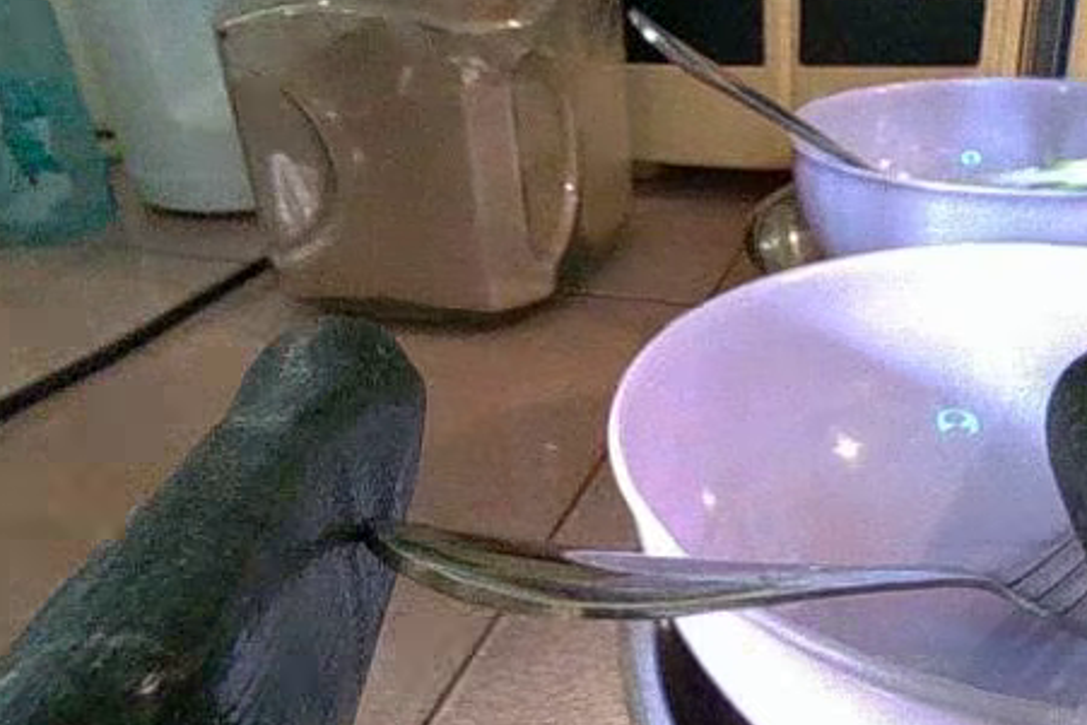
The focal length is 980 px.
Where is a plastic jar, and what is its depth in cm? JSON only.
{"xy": [420, 63], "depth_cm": 29.7}
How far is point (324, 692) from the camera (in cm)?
7.7
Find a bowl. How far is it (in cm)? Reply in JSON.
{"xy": [950, 131], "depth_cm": 36.5}
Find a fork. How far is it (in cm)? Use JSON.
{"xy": [516, 574], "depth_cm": 9.0}
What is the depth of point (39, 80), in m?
0.423
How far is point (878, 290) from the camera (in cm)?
21.6
